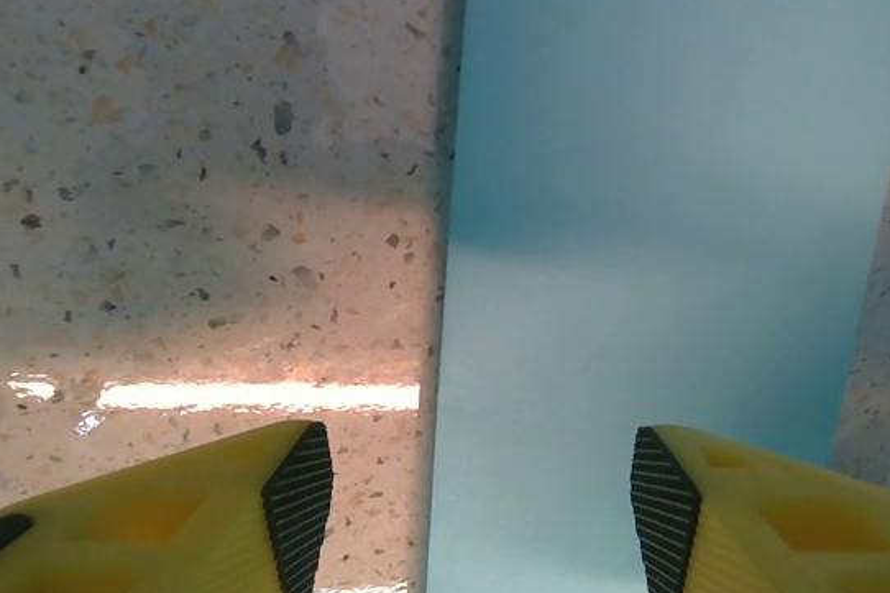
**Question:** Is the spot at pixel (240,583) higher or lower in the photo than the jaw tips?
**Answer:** lower

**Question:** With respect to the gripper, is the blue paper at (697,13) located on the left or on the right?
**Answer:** right

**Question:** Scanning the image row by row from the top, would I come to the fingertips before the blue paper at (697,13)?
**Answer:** no

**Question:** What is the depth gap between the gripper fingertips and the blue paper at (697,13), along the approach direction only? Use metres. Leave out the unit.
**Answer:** 0.064

